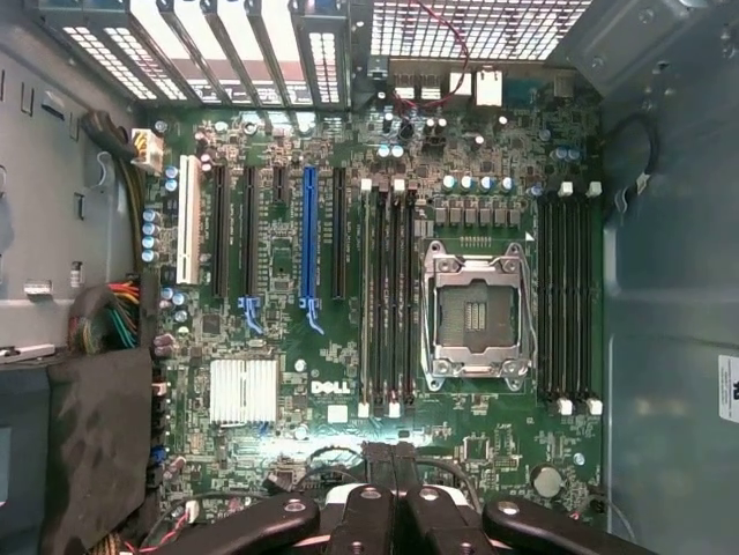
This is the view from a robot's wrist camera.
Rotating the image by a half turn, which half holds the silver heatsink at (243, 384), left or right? right
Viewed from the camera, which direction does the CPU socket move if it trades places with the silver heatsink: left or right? left
